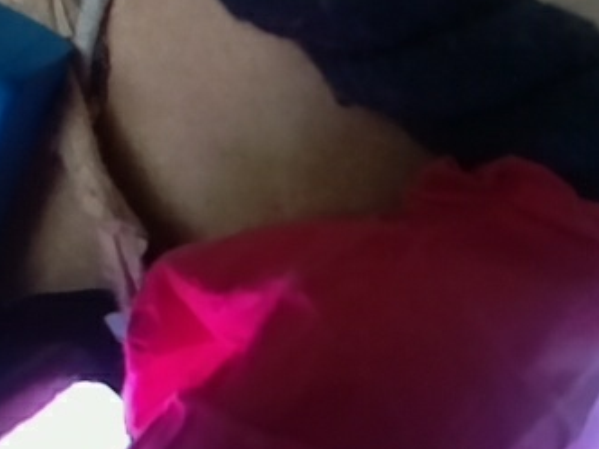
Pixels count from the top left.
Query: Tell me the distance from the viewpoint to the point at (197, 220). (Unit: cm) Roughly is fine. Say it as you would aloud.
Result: nine centimetres
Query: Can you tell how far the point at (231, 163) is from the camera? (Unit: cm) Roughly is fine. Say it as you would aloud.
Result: nine centimetres
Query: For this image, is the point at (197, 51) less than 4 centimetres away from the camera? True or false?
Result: false
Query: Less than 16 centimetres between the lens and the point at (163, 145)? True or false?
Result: true
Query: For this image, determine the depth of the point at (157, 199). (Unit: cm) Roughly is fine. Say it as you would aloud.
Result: nine centimetres
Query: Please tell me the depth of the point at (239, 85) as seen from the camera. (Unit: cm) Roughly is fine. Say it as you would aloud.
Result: eight centimetres
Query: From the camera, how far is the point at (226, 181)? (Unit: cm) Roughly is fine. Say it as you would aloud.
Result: nine centimetres
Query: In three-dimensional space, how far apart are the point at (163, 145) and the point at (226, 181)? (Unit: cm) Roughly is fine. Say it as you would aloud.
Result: one centimetre
